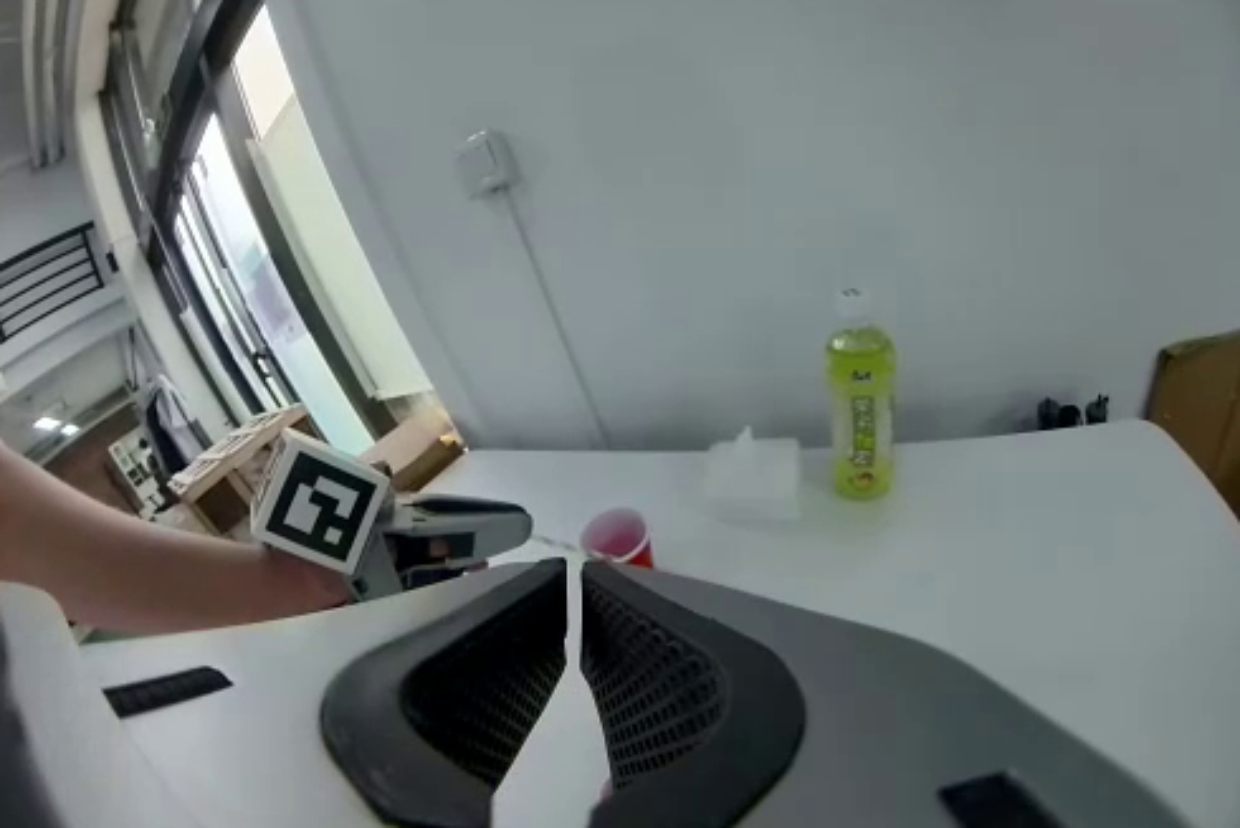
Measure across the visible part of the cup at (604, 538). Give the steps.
Real span ≈ 6.7 cm
Edge pixels: (580, 538), (649, 538)
Span in pixels = 649 − 580 = 69 px
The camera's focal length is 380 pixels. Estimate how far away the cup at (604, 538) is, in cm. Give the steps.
Depth = focal length × real span / span in pixels = 380 × 6.7 / 69 = 36.9 cm
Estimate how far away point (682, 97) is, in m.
0.418
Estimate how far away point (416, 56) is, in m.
0.512
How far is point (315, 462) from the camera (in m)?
0.192
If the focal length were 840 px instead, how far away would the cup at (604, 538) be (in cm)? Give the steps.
Depth = focal length × real span / span in pixels = 840 × 6.7 / 69 = 81.6 cm
